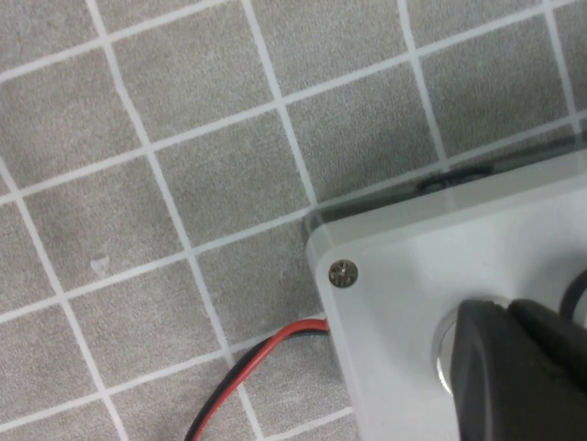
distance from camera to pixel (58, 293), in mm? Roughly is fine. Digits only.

197

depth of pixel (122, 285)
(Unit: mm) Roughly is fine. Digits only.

197

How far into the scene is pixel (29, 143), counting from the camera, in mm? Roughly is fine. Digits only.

188

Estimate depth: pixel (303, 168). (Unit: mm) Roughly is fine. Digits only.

192

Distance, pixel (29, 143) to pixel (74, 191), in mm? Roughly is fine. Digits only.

21

